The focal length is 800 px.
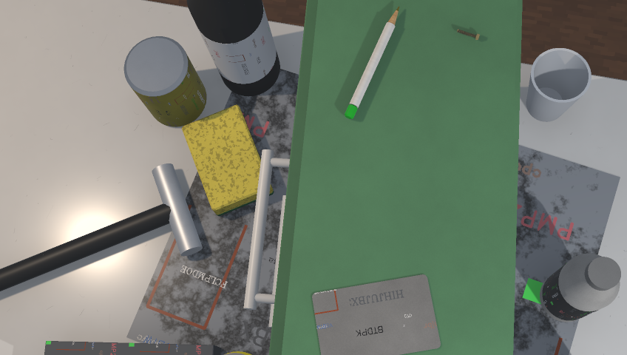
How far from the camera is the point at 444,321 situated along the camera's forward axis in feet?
1.900

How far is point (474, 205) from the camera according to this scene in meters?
0.601

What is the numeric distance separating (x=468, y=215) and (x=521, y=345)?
13.86 inches

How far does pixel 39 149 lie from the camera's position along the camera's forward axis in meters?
1.006

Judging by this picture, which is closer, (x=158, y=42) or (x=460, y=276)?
(x=460, y=276)

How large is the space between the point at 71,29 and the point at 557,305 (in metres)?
0.694

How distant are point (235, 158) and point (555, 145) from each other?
381mm

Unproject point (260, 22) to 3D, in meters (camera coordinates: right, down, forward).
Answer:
(-0.057, -0.167, 0.862)

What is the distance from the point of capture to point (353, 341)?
0.579 m

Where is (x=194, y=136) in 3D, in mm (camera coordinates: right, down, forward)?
(-142, -49, 960)

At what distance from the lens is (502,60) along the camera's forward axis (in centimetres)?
63.2

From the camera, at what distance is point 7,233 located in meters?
0.979

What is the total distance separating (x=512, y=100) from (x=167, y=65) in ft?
1.414

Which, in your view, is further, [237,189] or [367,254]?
[237,189]

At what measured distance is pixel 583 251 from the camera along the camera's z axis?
3.002 feet

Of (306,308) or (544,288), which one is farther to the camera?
(544,288)

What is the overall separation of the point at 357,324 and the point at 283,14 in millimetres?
1279

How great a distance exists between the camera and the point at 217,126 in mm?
961

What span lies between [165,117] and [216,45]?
0.463 feet

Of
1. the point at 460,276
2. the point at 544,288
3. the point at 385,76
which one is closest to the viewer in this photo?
the point at 460,276

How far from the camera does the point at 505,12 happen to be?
64.3cm

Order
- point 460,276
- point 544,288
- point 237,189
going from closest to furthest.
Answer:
point 460,276 → point 544,288 → point 237,189

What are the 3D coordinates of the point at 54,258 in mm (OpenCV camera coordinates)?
(-303, 95, 937)
